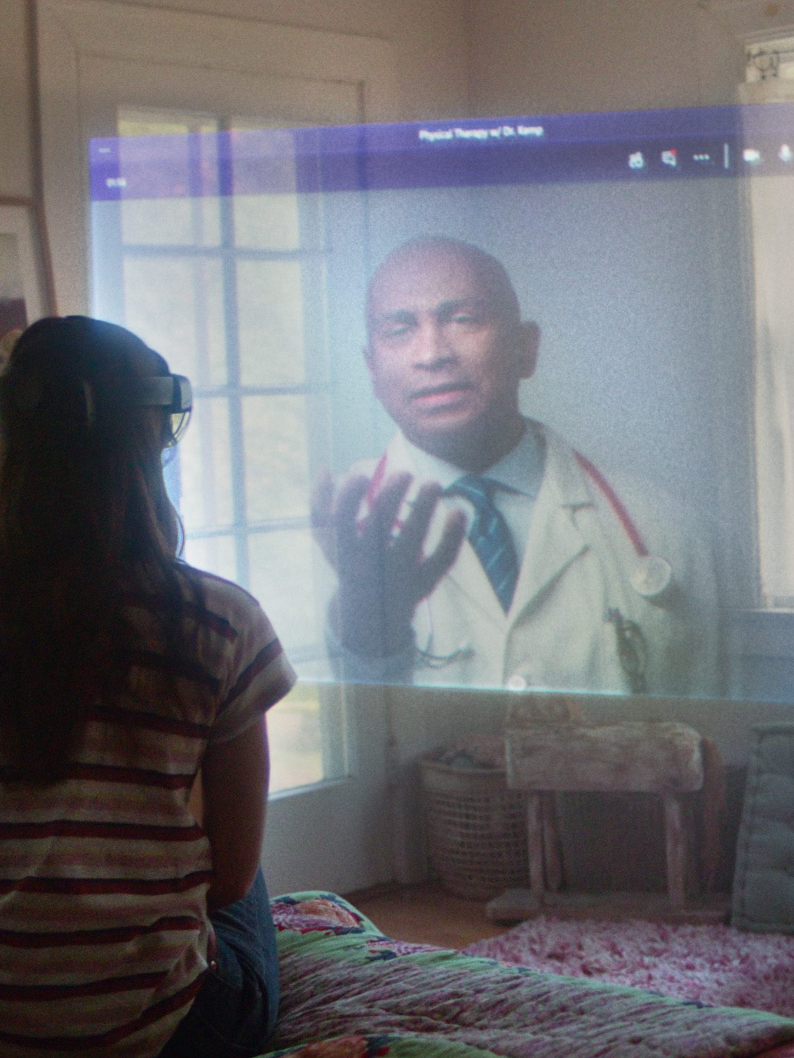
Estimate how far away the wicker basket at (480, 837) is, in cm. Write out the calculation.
Opposite edges: (474, 766), (474, 898)
Actual span ≈ 35.3 cm
Span in the image = 898 - 766 = 132 px
Focal length ≈ 1610 px
Distance from the camera = focal length * actual span / span in the image = 1610 * 35.3 / 132 = 430.6 cm
